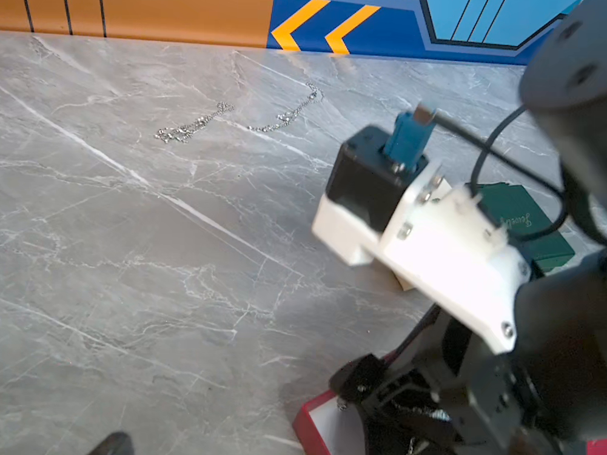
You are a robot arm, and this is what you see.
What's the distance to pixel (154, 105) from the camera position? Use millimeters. 413 mm
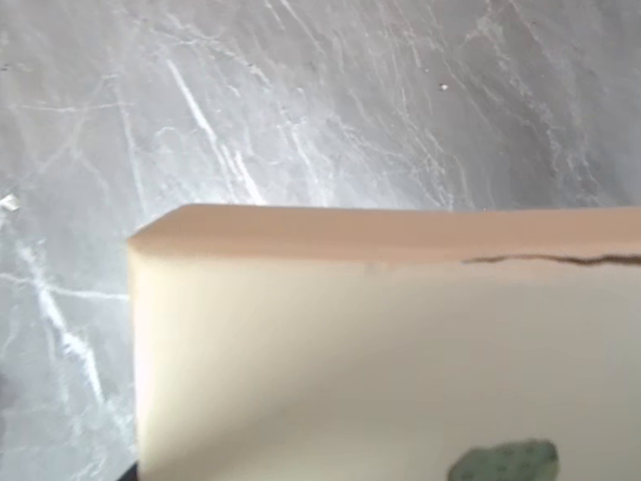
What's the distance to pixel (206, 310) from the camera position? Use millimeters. 84 mm
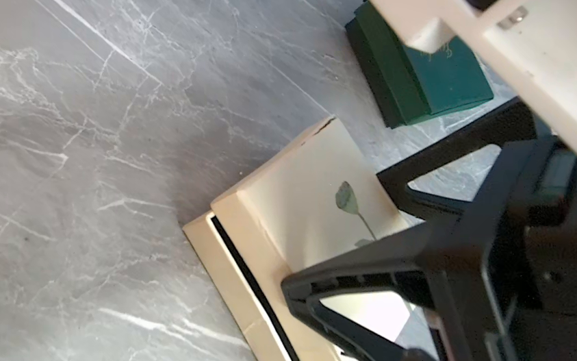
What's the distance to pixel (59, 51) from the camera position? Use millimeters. 211 mm
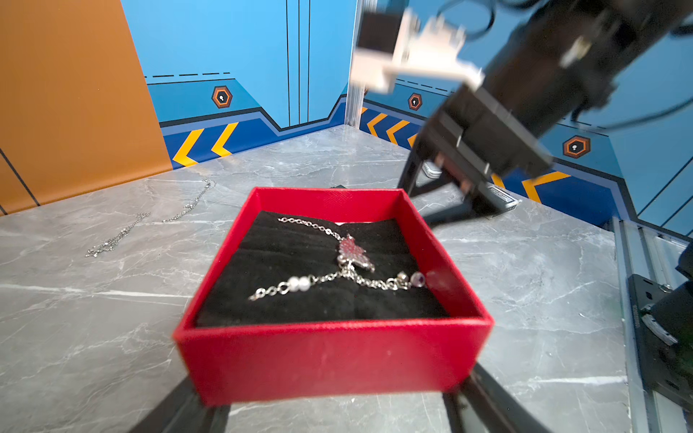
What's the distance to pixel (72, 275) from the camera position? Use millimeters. 289 mm
